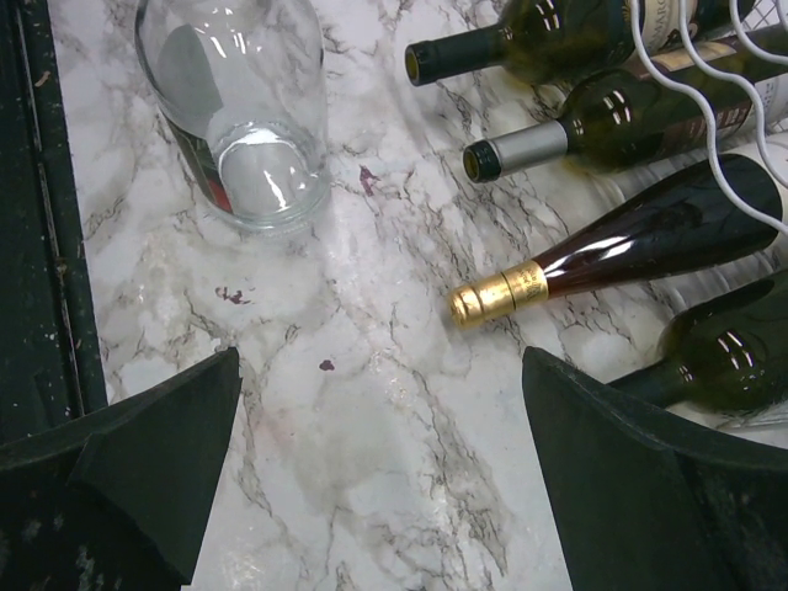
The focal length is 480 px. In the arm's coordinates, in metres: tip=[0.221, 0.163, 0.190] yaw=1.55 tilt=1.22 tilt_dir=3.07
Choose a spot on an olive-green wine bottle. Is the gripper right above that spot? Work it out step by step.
Olive-green wine bottle: at (546, 42)
Spot straight below the gripper: (360, 422)
Error right in the picture ≈ 0.132 m
Error up in the picture ≈ 0.266 m
Picture right, in the arm's axes = (cos(yaw), sin(yaw)) = (cos(1.55), sin(1.55)) = (0.021, 1.000)
Picture up, in the arm's axes = (-sin(yaw), cos(yaw)) = (-1.000, 0.021)
Move = error right × picture right + error up × picture up = 0.132 × (0.021, 1.000) + 0.266 × (-1.000, 0.021) = (-0.263, 0.138) m
New position = tip + move = (0.221, 0.163) + (-0.263, 0.138) = (-0.042, 0.301) m
Distance to move = √((-0.263)² + 0.138²) = 0.297 m
Lined up (within 0.02 m)? 0.297 ≥ 0.02, so no
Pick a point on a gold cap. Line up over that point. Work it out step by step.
Gold cap: at (490, 298)
Spot straight below the gripper: (360, 422)
Error right in the picture ≈ 0.082 m
Error up in the picture ≈ 0.075 m
Picture right, in the arm's axes = (cos(yaw), sin(yaw)) = (cos(1.55), sin(1.55)) = (0.021, 1.000)
Picture up, in the arm's axes = (-sin(yaw), cos(yaw)) = (-1.000, 0.021)
Move = error right × picture right + error up × picture up = 0.082 × (0.021, 1.000) + 0.075 × (-1.000, 0.021) = (-0.073, 0.084) m
New position = tip + move = (0.221, 0.163) + (-0.073, 0.084) = (0.148, 0.247) m
Distance to move = √((-0.073)² + 0.084²) = 0.111 m
Lined up already (within 0.02 m)? 0.111 ≥ 0.02, so no
